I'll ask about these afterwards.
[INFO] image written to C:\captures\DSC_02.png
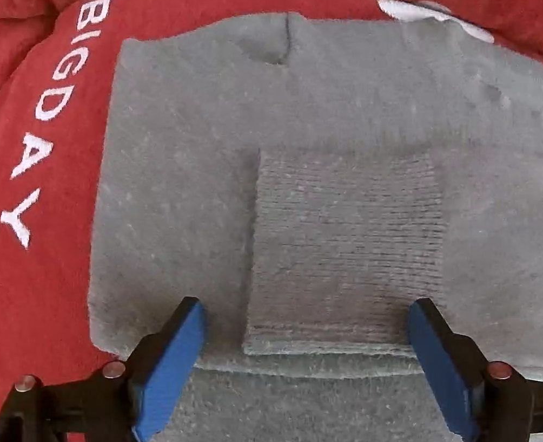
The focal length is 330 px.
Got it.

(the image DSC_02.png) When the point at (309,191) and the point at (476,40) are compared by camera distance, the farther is the point at (476,40).
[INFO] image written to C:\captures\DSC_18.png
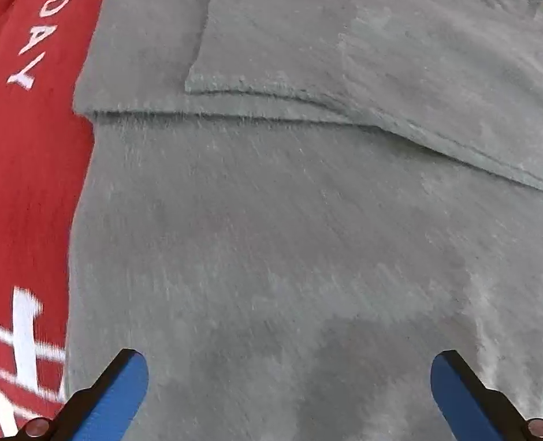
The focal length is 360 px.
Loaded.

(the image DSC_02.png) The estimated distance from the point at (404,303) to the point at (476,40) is 0.193 metres.
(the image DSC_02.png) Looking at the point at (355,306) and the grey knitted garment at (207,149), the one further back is the grey knitted garment at (207,149).
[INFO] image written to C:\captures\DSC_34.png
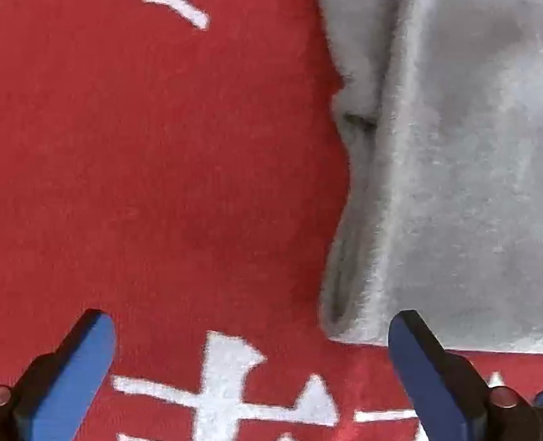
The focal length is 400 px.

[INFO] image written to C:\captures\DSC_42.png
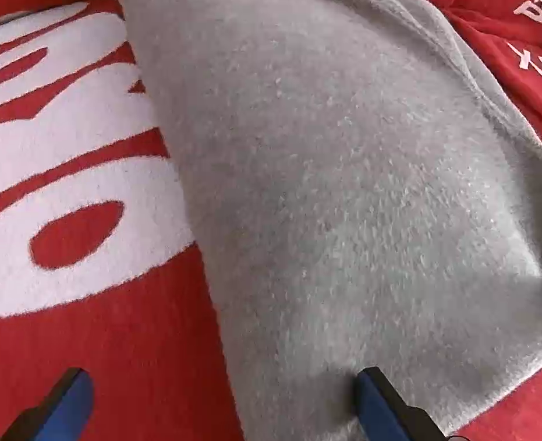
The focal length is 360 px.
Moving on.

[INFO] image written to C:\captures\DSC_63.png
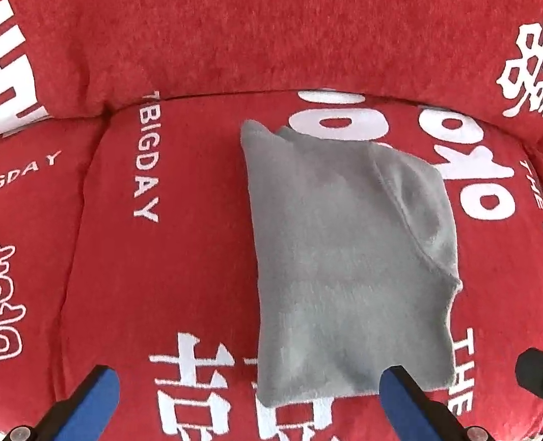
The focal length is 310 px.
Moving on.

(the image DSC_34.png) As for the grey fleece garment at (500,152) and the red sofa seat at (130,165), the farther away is the grey fleece garment.
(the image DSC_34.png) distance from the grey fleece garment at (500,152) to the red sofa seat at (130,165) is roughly 0.190 metres
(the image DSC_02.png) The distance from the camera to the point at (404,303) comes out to 0.122 metres.
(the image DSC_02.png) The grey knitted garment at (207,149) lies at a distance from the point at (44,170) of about 0.106 metres.
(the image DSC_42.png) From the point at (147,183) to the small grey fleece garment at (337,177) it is 0.083 metres.
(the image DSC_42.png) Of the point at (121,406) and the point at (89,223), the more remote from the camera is the point at (89,223).
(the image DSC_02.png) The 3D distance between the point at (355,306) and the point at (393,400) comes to 0.044 metres.
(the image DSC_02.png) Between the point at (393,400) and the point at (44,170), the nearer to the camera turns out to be the point at (393,400).
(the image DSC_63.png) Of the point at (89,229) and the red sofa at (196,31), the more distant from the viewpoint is the point at (89,229).
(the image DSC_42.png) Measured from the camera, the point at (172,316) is 0.132 metres away.
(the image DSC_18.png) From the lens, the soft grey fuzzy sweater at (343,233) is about 0.159 metres away.
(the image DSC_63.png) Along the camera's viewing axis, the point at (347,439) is 0.279 metres out.
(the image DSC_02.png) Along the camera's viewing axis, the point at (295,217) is 0.141 metres out.
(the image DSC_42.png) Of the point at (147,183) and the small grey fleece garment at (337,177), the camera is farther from the point at (147,183).
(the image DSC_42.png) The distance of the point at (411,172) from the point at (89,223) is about 0.134 metres.
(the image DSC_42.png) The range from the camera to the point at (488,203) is 0.146 metres.
